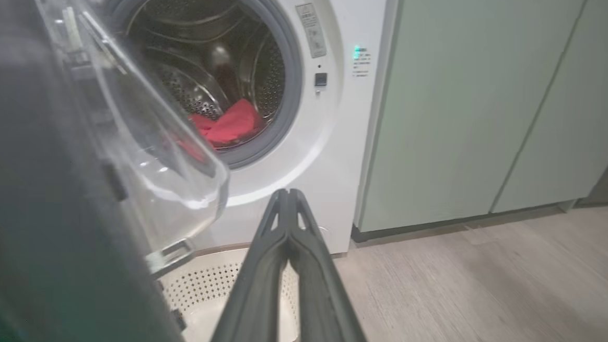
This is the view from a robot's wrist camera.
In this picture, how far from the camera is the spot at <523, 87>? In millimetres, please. It's about 589 millimetres away.
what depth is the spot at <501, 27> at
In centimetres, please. The camera is 50.3 centimetres from the spot at <501, 27>.
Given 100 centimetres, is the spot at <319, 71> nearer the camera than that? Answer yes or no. yes
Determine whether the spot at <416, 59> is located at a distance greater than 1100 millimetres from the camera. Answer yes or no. no
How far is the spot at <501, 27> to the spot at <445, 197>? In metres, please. It comes to 0.418 metres.
